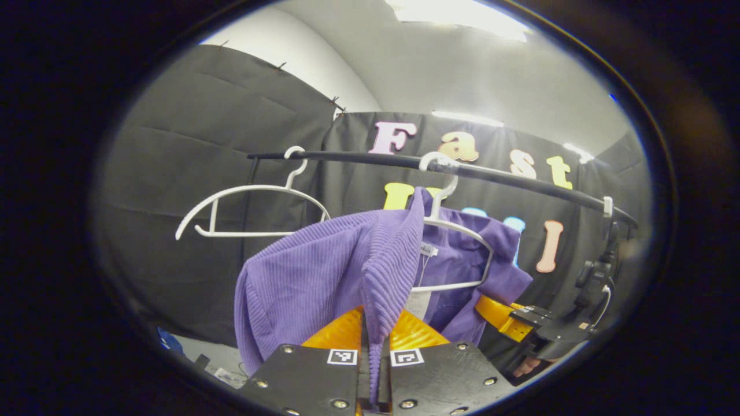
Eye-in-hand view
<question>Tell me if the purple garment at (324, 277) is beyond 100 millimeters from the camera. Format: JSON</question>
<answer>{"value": true}</answer>
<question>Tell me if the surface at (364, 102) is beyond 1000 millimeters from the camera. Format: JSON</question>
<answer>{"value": true}</answer>
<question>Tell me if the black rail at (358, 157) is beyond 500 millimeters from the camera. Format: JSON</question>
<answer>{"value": false}</answer>
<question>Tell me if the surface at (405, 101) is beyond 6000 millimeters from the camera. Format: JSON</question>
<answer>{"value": false}</answer>
